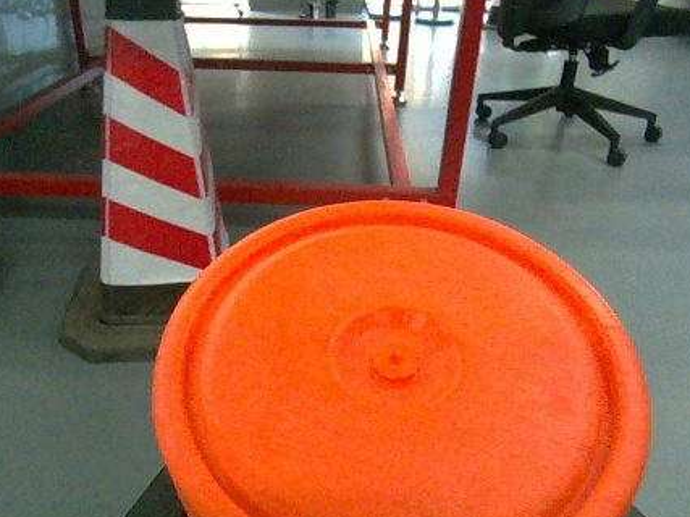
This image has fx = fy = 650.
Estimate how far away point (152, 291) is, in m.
1.117
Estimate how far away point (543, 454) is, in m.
0.061
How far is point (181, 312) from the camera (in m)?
0.068
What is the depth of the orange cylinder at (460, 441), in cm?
6.2
